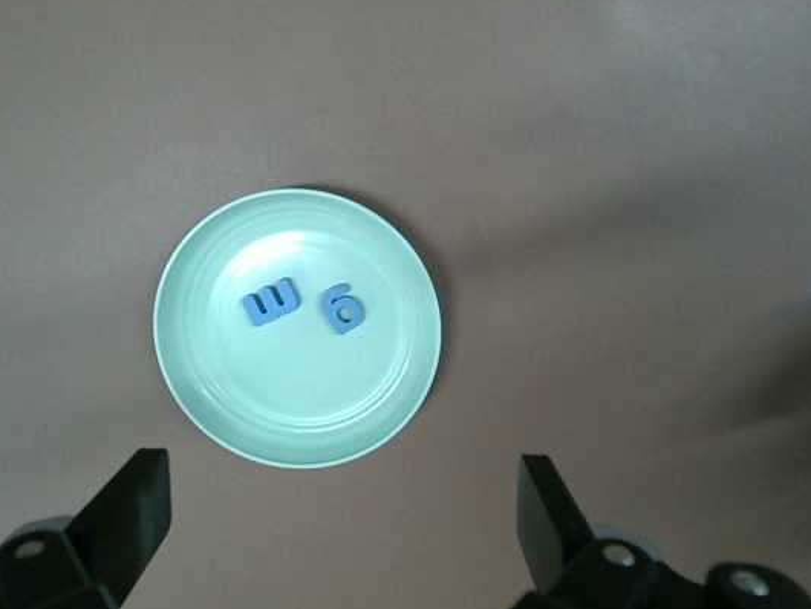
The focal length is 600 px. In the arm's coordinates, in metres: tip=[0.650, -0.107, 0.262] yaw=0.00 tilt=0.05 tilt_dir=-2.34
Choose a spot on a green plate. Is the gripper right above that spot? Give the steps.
Green plate: at (297, 325)
Going straight down, the gripper lands at: (382, 300)
Offset right in the image ≈ -0.061 m
Offset up in the image ≈ -0.018 m
Image right, in the arm's axes = (cos(yaw), sin(yaw)) = (cos(0.00), sin(0.00)) = (1.000, 0.000)
Image up, in the arm's axes = (-sin(yaw), cos(yaw)) = (0.000, 1.000)
Move = offset right * image right + offset up * image up = -0.061 * (1.000, 0.000) + (-0.018) * (0.000, 1.000) = (-0.061, -0.018) m
Goal = tip + move = (0.650, -0.107) + (-0.061, -0.018) = (0.589, -0.125) m
Distance to move = sqrt((-0.061)^2 + (-0.018)^2) = 0.064 m
Lined up (within 0.02 m)? 0.064 >= 0.02, so no
